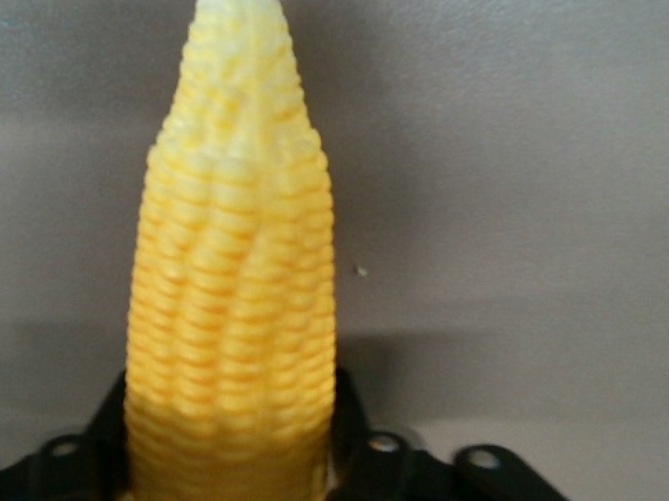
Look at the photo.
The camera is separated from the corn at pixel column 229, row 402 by 107 mm.
